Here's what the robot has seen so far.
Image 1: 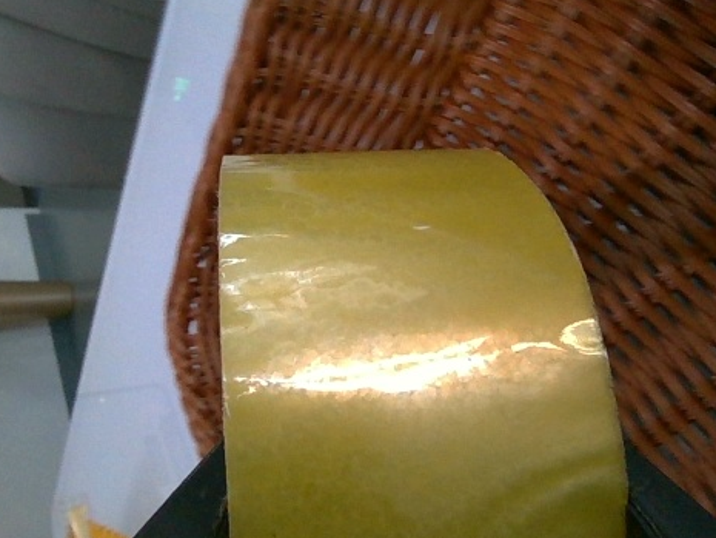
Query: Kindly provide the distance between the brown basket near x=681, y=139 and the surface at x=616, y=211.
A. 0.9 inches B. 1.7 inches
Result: A. 0.9 inches
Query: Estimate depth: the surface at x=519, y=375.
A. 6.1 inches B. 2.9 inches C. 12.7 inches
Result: B. 2.9 inches
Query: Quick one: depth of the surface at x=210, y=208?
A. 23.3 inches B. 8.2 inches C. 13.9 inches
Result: B. 8.2 inches
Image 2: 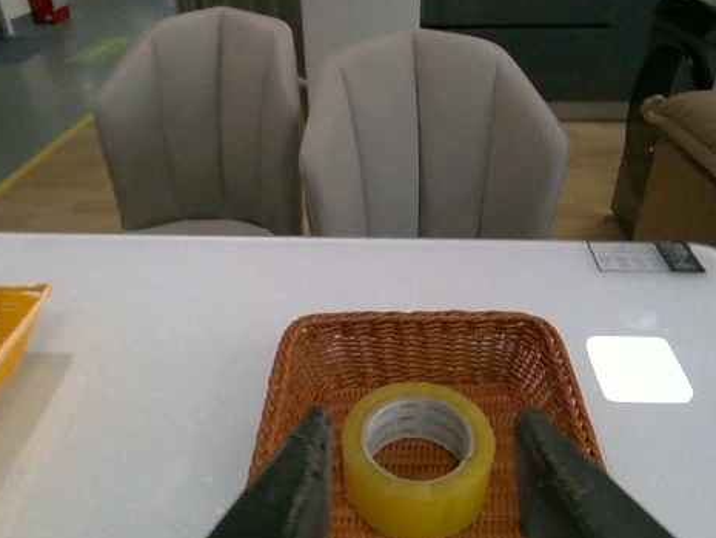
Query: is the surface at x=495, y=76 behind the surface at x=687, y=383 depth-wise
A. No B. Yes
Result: B. Yes
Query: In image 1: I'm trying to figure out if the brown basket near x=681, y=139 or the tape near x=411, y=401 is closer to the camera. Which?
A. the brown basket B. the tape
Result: B. the tape
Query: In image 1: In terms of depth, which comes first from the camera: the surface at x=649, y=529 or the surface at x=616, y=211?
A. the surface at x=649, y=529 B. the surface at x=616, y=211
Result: A. the surface at x=649, y=529
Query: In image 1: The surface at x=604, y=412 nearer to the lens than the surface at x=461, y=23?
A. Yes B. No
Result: A. Yes
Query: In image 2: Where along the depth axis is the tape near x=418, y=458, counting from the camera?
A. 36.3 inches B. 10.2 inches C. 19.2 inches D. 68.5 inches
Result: C. 19.2 inches
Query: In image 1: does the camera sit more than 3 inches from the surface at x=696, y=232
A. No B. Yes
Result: B. Yes
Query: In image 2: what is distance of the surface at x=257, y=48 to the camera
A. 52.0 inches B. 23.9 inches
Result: A. 52.0 inches
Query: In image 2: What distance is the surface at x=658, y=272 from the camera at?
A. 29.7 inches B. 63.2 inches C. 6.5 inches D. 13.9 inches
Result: A. 29.7 inches
